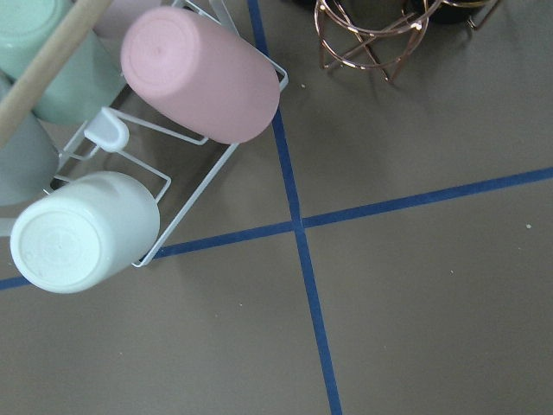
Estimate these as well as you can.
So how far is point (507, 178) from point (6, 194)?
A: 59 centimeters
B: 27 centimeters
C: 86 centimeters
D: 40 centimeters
D: 40 centimeters

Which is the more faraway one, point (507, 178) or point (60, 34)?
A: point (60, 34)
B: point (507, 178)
B: point (507, 178)

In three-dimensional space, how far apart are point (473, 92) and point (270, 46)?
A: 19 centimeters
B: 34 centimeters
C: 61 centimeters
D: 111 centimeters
A: 19 centimeters

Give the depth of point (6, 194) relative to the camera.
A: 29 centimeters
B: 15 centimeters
A: 29 centimeters

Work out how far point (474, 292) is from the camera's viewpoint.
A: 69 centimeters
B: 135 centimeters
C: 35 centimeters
C: 35 centimeters

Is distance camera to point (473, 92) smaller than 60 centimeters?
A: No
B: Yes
B: Yes

